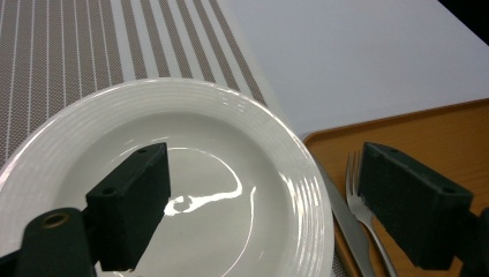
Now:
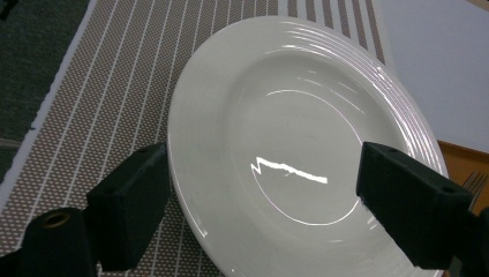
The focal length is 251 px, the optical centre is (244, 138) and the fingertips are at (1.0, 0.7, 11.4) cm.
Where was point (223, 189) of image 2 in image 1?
out of view
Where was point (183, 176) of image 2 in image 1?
out of view
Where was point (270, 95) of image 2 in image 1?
[116, 158]
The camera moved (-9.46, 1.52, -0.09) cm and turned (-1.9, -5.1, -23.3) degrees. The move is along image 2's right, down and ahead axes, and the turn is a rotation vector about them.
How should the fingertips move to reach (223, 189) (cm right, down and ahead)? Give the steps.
In image 1: out of view, so can't triangulate
Depth by eye ~ 13.8 cm
Right of the camera = (x - centre x) * depth / focal length = (223 - 244) * 13.8 / 251 = -1.2 cm
Down from the camera = (y - centre y) * depth / focal length = (189 - 138) * 13.8 / 251 = 2.8 cm
Offset = (right, down, depth) - fingertips = (-1.2, 2.8, 13.8) - (1.0, 0.7, 11.4) = (-2.2, 2.1, 2.4) cm
Between the fingers? no
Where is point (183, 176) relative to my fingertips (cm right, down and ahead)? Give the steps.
In image 1: out of view, so can't triangulate
Depth by eye ~ 12.7 cm
Right of the camera = (x - centre x) * depth / focal length = (183 - 244) * 12.7 / 251 = -3.1 cm
Down from the camera = (y - centre y) * depth / focal length = (176 - 138) * 12.7 / 251 = 1.9 cm
Offset = (right, down, depth) - fingertips = (-3.1, 1.9, 12.7) - (1.0, 0.7, 11.4) = (-4.1, 1.2, 1.3) cm
Between the fingers? maybe
